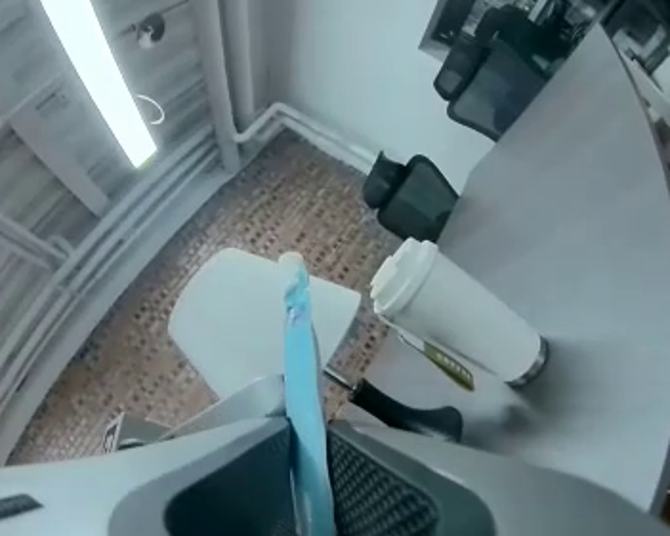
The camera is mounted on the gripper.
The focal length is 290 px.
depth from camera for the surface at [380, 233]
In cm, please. That's 258 centimeters.
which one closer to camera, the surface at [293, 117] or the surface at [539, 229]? Pretty sure it's the surface at [539, 229].
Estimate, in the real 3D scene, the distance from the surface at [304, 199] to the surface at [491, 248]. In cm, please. Somewhere around 213 centimeters.
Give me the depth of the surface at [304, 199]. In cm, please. The depth is 254 centimeters.
